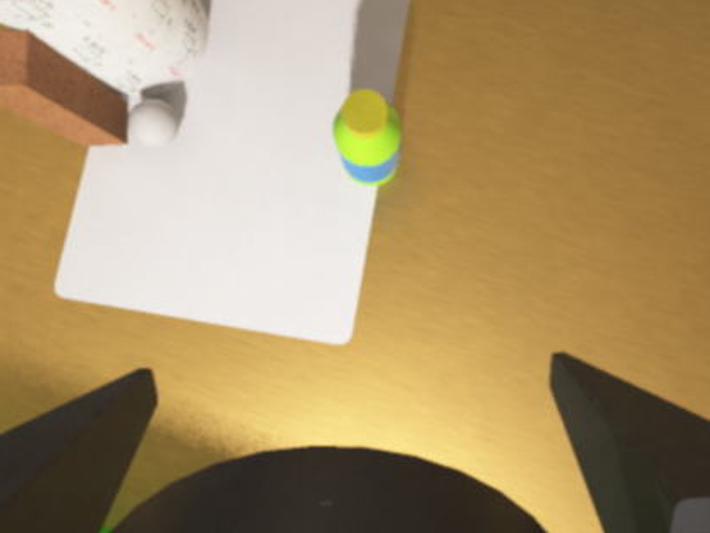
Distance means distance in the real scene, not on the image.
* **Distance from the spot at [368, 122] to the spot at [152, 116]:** 0.201 m
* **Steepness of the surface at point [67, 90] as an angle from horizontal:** 90 degrees
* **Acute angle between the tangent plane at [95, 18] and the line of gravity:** 1 degree
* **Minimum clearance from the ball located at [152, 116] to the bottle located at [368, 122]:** 0.140 m
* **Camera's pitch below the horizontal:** 86 degrees
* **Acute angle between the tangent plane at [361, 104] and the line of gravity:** 90 degrees
